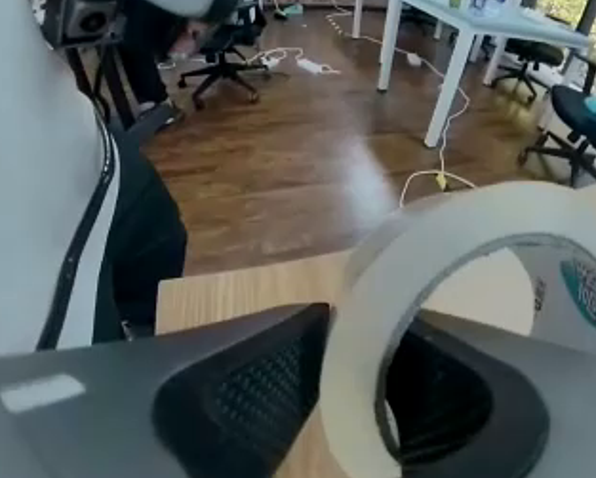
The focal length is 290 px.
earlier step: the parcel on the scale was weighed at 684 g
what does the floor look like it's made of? the floor looks like it's made of wood.
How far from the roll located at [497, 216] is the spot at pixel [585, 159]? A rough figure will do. about 1.9 meters
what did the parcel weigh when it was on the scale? the parcel weighed 684 g.
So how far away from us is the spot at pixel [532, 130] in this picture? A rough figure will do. about 1.5 meters
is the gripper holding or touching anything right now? yes, it seems to have a roll of tape between its fingers.
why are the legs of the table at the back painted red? they're not red, the legs of that table are white.
